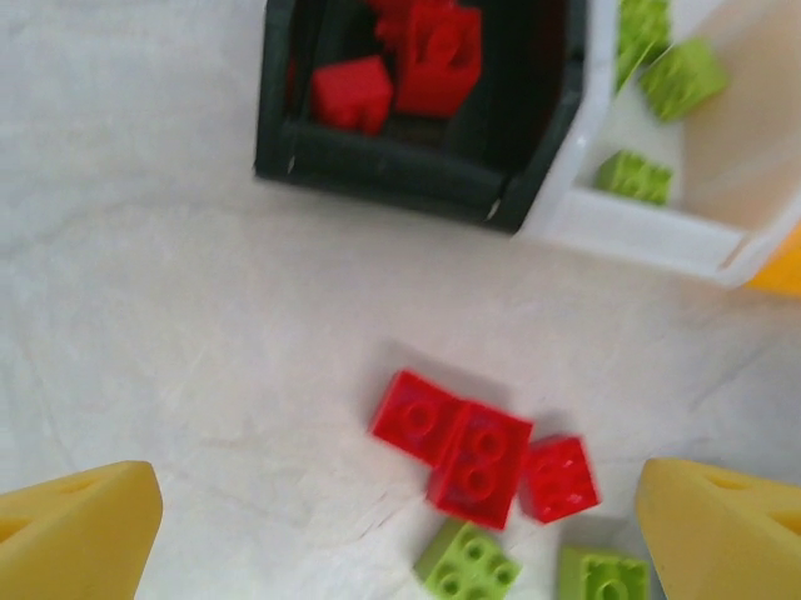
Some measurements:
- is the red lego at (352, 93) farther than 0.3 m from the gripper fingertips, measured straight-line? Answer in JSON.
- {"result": false}
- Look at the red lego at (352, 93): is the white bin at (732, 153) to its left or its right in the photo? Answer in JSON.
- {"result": "right"}
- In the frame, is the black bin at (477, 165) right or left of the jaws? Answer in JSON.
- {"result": "right"}
